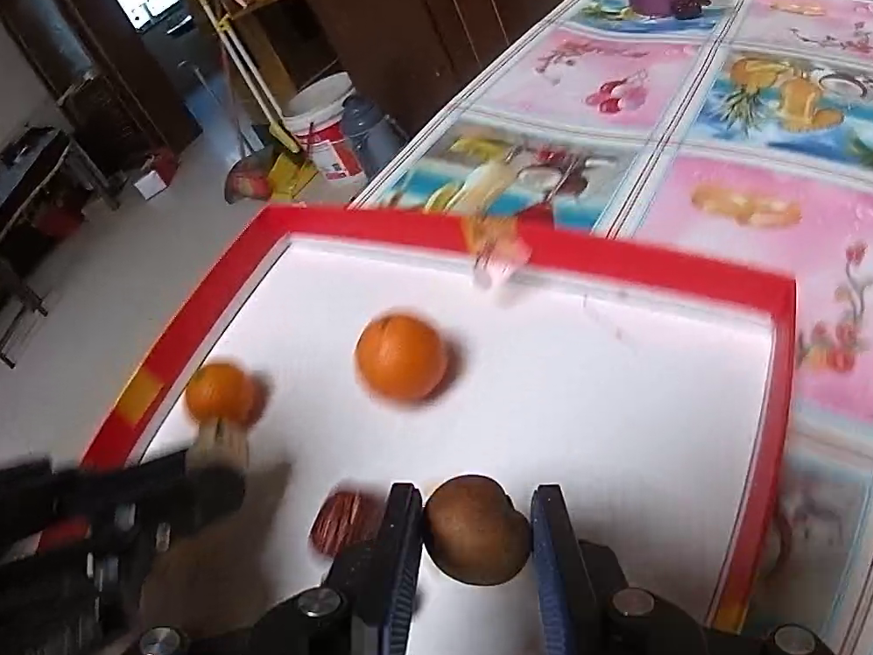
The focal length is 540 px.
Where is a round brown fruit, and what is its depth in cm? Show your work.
Pixel: (474, 532)
Endpoints: (478, 475), (478, 584)
Size in pixels = 584 − 475 = 109 px
True size ≈ 2.4 cm
Depth = focal length × true size / size in pixels = 540 × 2.4 / 109 = 11.9 cm
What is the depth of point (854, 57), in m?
0.268
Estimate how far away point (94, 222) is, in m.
2.912
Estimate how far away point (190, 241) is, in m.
2.086
